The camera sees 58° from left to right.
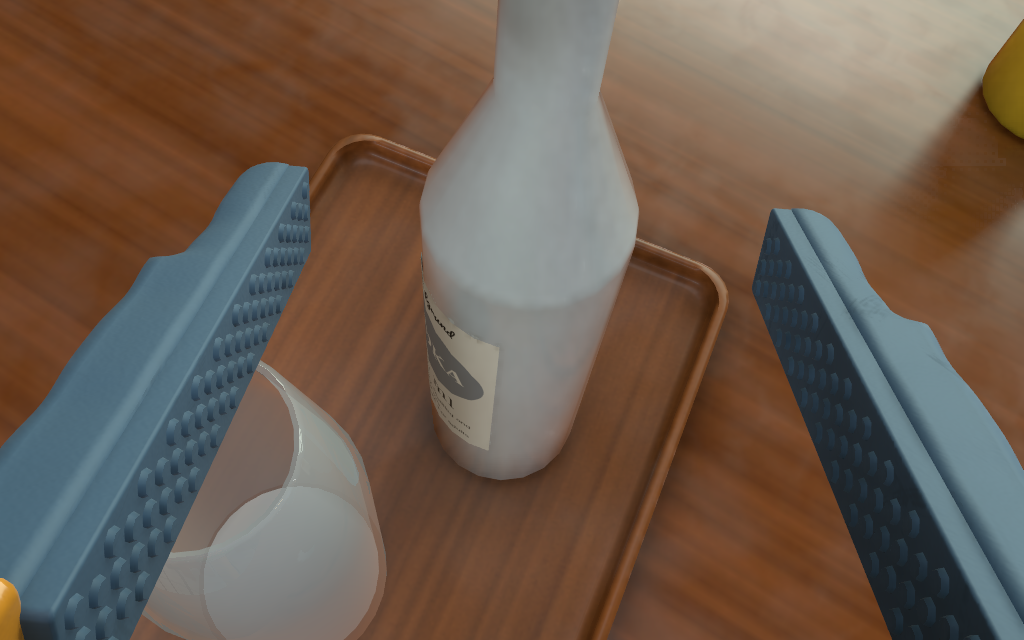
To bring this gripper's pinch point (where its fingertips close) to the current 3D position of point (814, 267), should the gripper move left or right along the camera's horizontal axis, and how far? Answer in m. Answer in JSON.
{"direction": "right", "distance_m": 0.043}

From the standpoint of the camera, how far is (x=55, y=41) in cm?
52.6

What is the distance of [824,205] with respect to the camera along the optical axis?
507 mm

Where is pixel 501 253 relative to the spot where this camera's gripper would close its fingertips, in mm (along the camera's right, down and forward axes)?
(-7, -2, 83)

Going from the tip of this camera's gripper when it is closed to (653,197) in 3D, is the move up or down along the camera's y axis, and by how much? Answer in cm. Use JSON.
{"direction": "up", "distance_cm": 5.0}

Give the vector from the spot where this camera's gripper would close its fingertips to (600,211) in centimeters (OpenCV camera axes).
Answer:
(1.9, -1.3, 8.0)

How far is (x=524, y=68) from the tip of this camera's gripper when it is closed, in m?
0.054

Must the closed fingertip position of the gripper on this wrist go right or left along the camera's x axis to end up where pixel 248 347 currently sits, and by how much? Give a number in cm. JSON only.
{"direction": "left", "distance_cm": 4.1}

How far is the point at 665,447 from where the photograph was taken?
1.390 ft

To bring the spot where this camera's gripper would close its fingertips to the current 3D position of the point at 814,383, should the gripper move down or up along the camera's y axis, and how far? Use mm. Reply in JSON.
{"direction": "down", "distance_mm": 26}

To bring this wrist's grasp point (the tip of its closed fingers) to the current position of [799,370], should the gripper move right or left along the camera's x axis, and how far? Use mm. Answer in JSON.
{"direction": "right", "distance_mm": 39}

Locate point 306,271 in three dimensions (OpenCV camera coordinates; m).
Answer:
(-0.103, -0.024, 0.465)

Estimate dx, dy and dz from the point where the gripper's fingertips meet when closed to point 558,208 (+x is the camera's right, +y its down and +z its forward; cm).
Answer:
(0.8, -1.2, 7.1)

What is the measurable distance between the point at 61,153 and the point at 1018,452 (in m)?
0.511

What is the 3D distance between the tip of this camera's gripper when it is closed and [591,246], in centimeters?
8.7

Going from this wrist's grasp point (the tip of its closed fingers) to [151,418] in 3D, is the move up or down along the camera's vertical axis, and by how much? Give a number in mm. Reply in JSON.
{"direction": "down", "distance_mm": 27}

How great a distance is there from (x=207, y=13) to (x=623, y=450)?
1.143 ft

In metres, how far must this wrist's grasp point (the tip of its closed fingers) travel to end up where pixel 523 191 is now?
0.069

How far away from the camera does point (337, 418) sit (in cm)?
43.3

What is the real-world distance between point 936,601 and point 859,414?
0.029m
